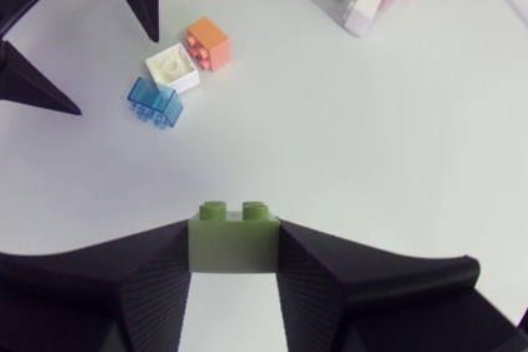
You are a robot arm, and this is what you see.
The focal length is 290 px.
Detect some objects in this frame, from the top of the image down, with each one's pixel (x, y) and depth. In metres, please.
1. orange toy brick: [205, 41]; 0.200 m
2. white toy brick: [173, 67]; 0.208 m
3. blue translucent toy brick: [149, 100]; 0.188 m

